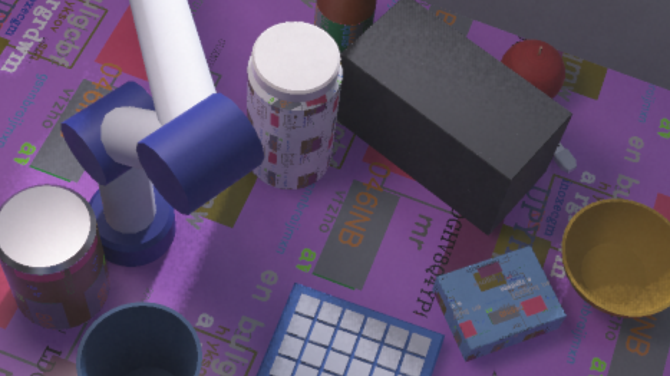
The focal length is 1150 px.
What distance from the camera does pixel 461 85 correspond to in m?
0.945

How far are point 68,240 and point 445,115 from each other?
0.312 meters

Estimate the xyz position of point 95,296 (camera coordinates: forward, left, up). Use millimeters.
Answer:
(897, 185, -84)

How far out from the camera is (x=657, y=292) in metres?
0.958

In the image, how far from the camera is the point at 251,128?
699 mm

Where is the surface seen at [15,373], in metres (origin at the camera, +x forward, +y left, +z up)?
(0.897, 0.246, -0.143)

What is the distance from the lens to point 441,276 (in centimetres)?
93.4

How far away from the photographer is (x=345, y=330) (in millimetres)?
919

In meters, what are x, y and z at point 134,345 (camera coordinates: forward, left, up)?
(0.873, 0.151, -0.119)

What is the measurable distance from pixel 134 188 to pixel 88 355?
0.420 feet

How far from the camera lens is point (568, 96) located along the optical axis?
1066mm

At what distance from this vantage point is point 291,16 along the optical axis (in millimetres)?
1087

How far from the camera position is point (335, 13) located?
38.04 inches

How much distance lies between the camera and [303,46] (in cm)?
88.7

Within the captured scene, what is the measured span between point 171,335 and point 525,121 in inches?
13.01
